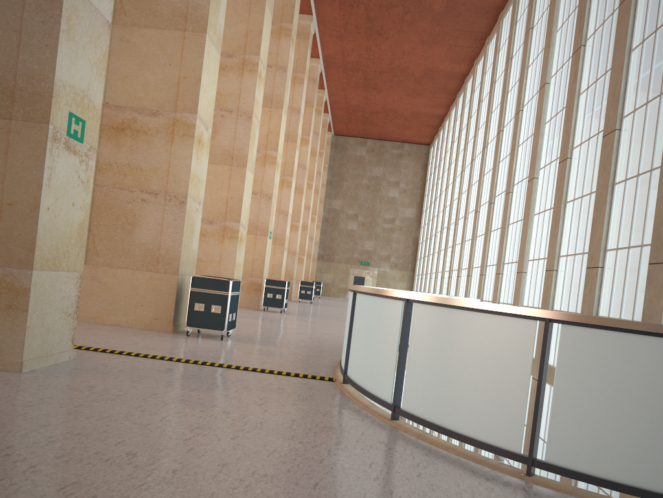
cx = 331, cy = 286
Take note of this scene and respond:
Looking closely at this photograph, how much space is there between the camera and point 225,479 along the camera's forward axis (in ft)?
16.2

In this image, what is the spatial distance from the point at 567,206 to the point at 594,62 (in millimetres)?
4238

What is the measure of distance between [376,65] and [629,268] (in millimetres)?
31707

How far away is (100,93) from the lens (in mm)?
9391

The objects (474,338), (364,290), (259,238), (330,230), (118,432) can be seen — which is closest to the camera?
(118,432)

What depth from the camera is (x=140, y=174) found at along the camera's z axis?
14711 millimetres

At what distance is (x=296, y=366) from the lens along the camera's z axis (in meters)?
11.6

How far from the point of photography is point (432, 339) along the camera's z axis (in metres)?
7.24

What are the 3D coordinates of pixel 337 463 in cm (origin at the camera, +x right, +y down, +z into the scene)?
(6, 177, 572)

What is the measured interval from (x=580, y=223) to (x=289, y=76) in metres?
17.4

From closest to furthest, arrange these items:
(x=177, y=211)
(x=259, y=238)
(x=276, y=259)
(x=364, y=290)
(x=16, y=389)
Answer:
1. (x=16, y=389)
2. (x=364, y=290)
3. (x=177, y=211)
4. (x=259, y=238)
5. (x=276, y=259)

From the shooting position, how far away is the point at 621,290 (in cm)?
1342

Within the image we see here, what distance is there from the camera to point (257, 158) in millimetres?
27838

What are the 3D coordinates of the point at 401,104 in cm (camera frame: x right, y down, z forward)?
(596, -1547, 4863)

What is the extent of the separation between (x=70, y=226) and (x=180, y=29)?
8.00m

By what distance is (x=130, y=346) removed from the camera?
11.6 m

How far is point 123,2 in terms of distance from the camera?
1470cm

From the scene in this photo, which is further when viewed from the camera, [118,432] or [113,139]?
[113,139]

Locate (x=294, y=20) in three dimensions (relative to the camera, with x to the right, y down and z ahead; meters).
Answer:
(-1.80, -13.05, 28.13)

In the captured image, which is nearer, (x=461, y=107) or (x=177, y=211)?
(x=177, y=211)

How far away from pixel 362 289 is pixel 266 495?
5.01 m

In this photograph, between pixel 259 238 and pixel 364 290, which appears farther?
pixel 259 238

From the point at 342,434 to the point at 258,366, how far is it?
4440mm
